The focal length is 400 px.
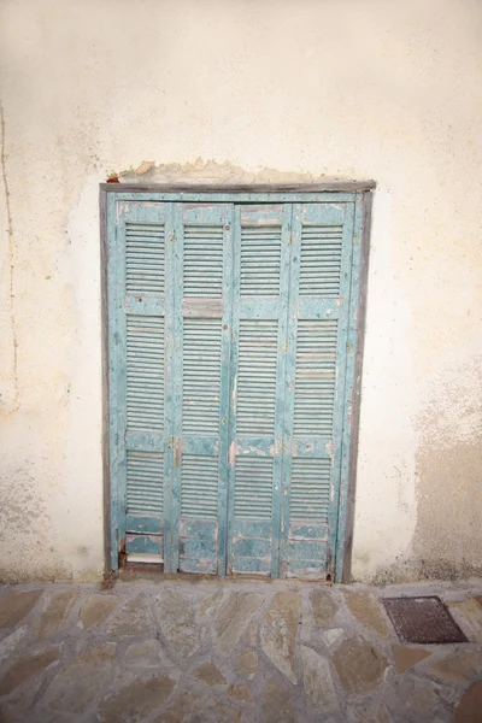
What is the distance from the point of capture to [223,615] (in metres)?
2.61

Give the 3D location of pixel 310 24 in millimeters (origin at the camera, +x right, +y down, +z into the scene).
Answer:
(425, -2067, 2445)

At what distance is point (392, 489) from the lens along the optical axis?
280 centimetres

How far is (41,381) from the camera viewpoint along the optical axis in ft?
9.09

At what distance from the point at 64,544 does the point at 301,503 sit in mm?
1741

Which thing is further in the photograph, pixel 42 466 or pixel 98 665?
pixel 42 466

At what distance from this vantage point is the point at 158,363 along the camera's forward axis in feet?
9.06

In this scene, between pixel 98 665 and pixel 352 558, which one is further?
pixel 352 558

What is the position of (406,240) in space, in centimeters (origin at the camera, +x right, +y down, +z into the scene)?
(108, -79, 259)

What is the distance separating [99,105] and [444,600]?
13.1 feet

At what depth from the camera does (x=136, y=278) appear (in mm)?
2697

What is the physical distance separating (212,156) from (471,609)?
11.2 ft

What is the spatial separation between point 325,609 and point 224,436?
4.32ft

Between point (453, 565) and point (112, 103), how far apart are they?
390 cm

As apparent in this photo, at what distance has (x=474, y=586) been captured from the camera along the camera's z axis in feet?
9.23

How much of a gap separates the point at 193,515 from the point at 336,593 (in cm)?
114

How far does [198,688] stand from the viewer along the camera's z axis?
2166 millimetres

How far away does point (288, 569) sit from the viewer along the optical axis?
288 cm

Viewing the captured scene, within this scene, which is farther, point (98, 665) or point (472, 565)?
point (472, 565)

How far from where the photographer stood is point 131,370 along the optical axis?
9.10 ft

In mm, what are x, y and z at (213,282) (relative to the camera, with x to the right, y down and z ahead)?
(-183, -532, 2684)
